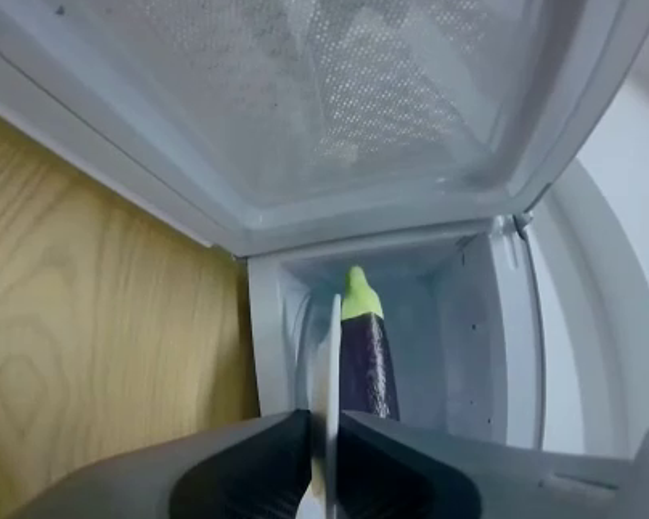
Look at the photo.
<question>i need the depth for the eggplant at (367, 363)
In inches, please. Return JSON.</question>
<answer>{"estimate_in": 5.1}</answer>
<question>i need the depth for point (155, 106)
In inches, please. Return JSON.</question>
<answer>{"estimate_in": 3.0}</answer>
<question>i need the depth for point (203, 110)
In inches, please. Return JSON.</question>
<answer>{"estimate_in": 3.4}</answer>
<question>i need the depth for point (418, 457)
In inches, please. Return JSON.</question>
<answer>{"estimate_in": 2.1}</answer>
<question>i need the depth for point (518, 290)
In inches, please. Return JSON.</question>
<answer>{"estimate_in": 6.2}</answer>
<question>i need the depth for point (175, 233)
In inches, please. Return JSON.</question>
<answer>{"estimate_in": 6.2}</answer>
